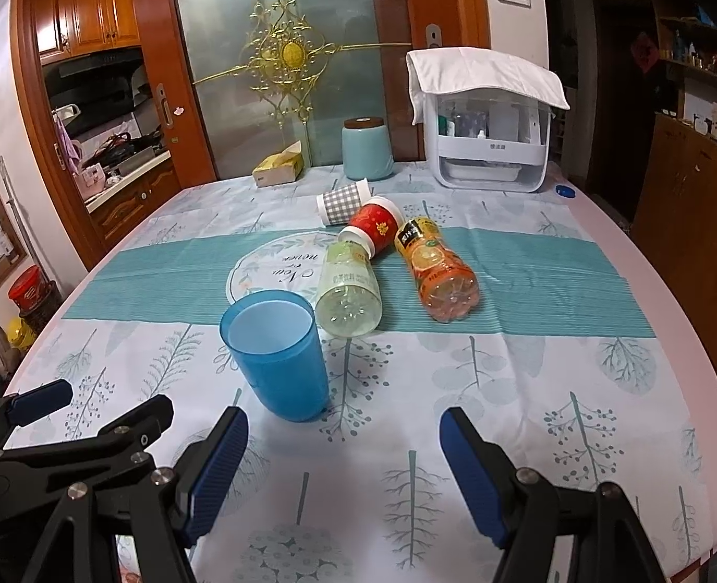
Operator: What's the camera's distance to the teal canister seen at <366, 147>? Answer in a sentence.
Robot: From the lens, the teal canister seen at <366, 147> is about 63.2 centimeters away.
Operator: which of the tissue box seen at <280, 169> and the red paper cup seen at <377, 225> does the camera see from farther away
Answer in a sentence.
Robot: Out of the tissue box seen at <280, 169> and the red paper cup seen at <377, 225>, the one further from the camera is the tissue box.
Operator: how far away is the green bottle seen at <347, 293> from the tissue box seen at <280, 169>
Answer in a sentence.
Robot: Between the tissue box seen at <280, 169> and the green bottle seen at <347, 293>, the distance is 53.5 centimeters.
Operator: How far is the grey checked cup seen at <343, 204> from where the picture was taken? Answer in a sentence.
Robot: The grey checked cup seen at <343, 204> lies at roughly 48.9 centimeters from the camera.
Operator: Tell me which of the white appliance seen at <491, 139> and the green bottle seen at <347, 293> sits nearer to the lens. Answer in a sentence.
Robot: Looking at the white appliance seen at <491, 139> and the green bottle seen at <347, 293>, what sits nearer the lens is the green bottle.
